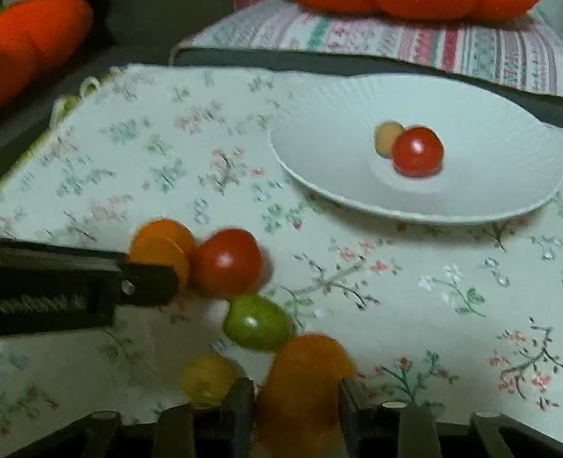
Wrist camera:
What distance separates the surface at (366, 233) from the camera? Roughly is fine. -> approximately 268 millimeters
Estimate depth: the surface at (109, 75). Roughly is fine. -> approximately 493 millimeters
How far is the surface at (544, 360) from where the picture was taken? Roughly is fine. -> approximately 184 millimeters
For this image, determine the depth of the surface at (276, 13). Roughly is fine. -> approximately 524 millimeters
